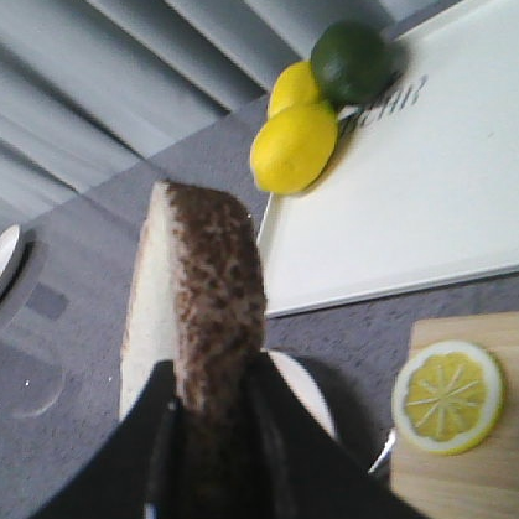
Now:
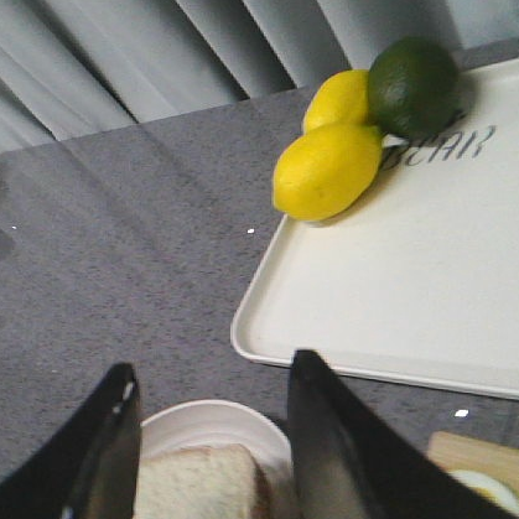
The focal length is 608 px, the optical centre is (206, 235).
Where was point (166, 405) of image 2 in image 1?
hidden
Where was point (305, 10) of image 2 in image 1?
[256, 23]
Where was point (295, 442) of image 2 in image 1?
on the gripper
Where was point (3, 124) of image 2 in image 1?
[30, 191]
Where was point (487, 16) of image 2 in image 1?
out of view
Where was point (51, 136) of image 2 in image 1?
[74, 191]
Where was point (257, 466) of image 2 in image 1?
hidden
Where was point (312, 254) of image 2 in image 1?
[299, 220]
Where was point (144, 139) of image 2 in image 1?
[151, 171]
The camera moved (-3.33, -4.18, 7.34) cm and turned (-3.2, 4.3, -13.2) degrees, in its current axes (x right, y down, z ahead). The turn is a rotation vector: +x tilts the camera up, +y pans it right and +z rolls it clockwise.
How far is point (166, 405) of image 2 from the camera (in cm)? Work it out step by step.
Match in image 1: hidden, so can't triangulate
Depth by eye ~ 42.4 cm
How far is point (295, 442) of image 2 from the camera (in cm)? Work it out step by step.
Match in image 1: it moves with the camera, so can't triangulate
Depth by eye ~ 10.6 cm
